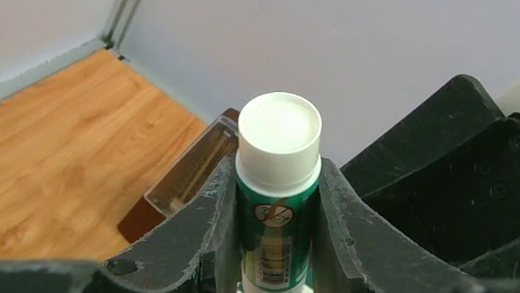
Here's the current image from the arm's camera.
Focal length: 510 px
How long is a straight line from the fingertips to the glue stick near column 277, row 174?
The fingertips are 4.1 cm from the glue stick near column 277, row 174.
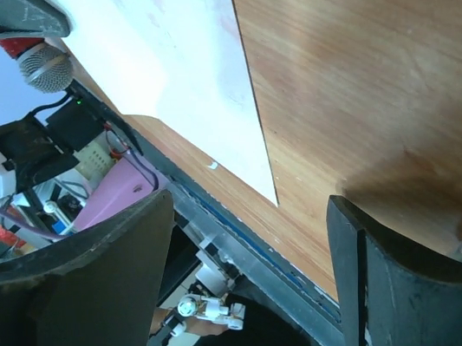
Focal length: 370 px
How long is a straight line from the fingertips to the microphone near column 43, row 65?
The fingertips are 34.0 cm from the microphone near column 43, row 65.
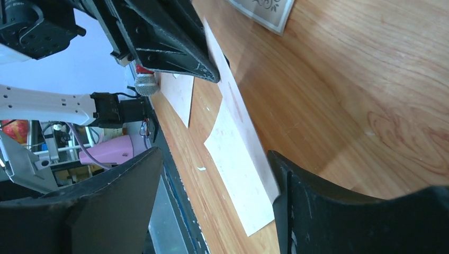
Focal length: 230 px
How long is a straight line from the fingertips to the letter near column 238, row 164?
The fingertips are 12.8 cm from the letter near column 238, row 164.
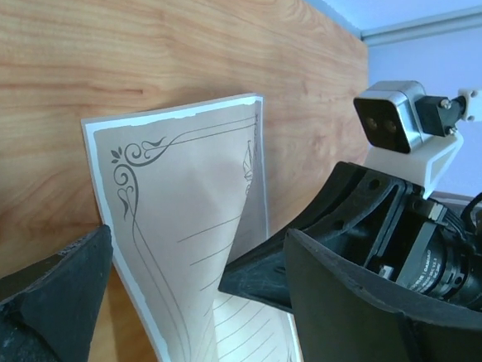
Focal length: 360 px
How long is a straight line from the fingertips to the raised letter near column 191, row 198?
The fingertips are 4.5 cm from the raised letter near column 191, row 198.
